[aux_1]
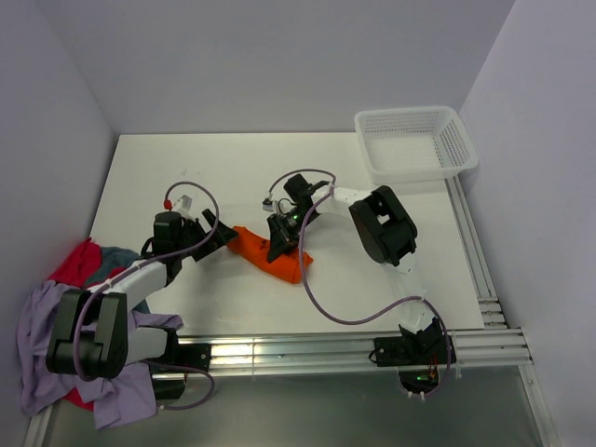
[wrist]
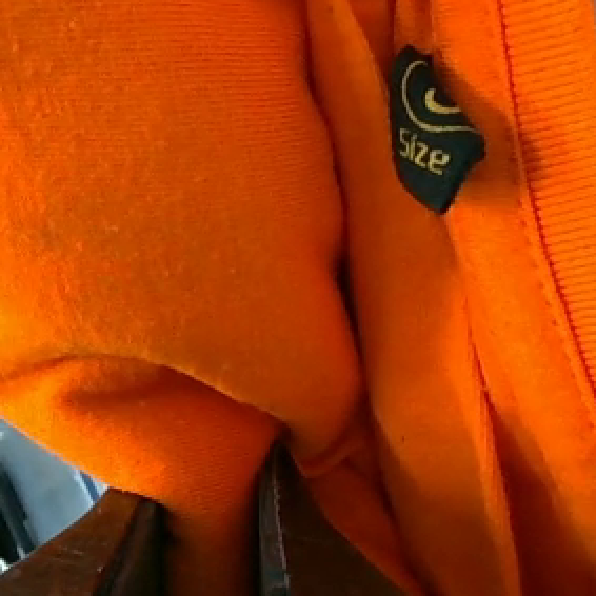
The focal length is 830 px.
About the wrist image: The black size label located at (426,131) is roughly 1.0 centimetres across.
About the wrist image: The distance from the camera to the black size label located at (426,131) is 9.6 centimetres.
